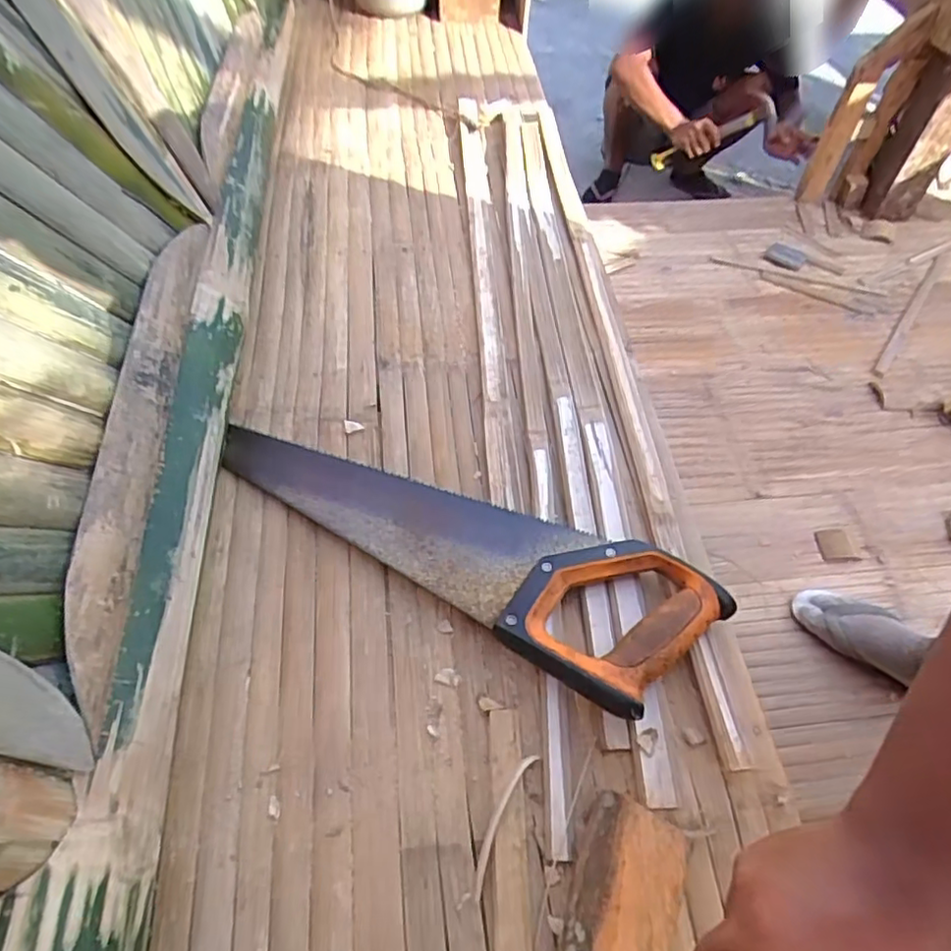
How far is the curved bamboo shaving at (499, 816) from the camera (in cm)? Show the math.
Edge pixels: (537, 755), (475, 901)
Physical span ≈ 10.8 cm
Apparent span = √((537 - 475)² + (901 - 755)²) = 159 px
Focal length ≈ 630 px
Depth = focal length × physical span / apparent span = 630 × 10.8 / 159 = 42.8 cm
